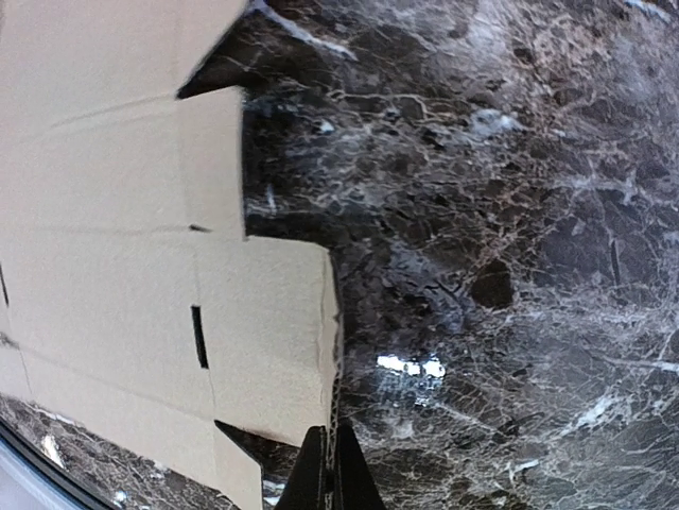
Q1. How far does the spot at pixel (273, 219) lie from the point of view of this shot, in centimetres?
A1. 12.9 centimetres

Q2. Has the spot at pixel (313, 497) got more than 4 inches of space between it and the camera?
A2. no

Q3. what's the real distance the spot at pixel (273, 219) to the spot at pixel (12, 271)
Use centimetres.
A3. 18.9 centimetres

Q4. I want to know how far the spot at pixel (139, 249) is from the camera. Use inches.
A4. 5.6 inches

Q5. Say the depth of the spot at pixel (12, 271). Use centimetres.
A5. 17.1 centimetres

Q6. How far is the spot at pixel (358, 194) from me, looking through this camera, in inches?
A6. 4.7 inches

